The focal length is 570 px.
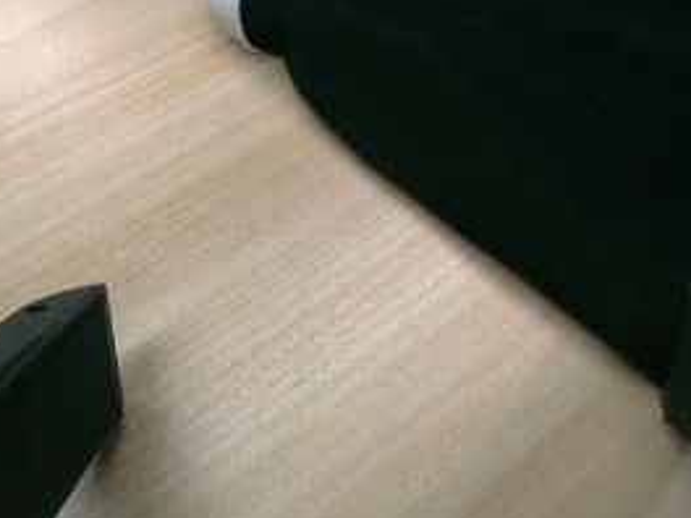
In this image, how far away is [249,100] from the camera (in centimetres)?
13.3

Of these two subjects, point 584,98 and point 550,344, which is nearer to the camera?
point 550,344

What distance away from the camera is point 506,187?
105 mm

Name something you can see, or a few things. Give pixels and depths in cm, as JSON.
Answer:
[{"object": "black fabric", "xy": [600, 116], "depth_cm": 13.0}]

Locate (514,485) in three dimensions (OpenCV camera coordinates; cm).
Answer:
(2.9, 3.8, 9.5)

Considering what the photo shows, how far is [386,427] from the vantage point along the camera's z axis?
9.9 cm

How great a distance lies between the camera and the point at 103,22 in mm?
144

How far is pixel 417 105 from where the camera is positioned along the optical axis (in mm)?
127

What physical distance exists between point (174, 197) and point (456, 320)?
0.210 ft

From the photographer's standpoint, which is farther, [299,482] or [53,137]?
[53,137]

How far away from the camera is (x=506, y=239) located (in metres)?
0.102

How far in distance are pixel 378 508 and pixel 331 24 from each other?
4.13 inches

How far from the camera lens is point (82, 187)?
12.2 cm

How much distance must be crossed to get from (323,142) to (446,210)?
0.036m

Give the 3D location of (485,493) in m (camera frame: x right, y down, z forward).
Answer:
(0.023, 0.039, 0.095)

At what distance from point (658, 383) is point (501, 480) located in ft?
0.107

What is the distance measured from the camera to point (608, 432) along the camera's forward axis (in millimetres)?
100
